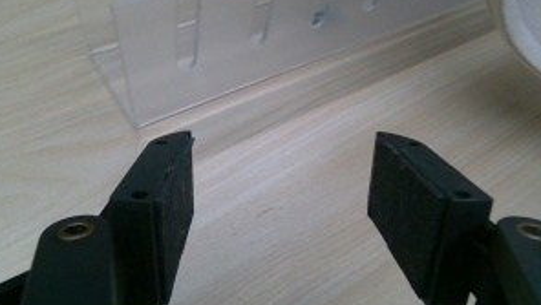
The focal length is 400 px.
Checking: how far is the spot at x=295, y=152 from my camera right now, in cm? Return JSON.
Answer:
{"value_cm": 19.7}
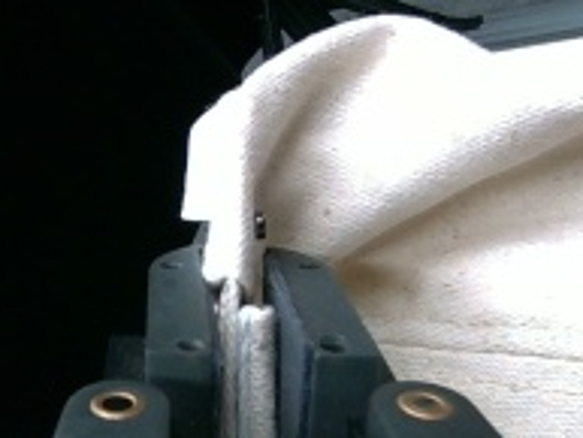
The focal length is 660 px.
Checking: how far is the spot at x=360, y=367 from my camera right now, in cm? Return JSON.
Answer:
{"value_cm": 7.8}
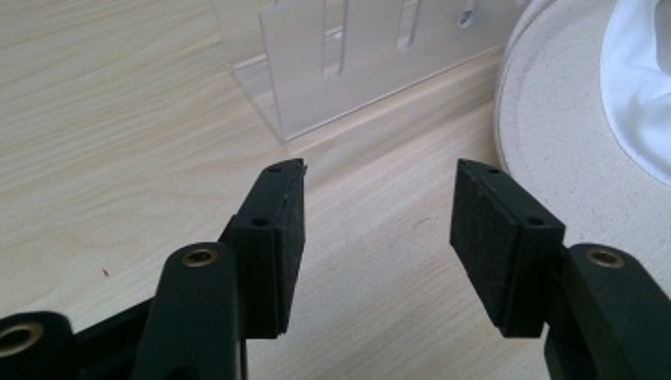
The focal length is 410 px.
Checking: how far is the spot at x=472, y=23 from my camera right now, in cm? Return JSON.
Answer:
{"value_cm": 20.2}
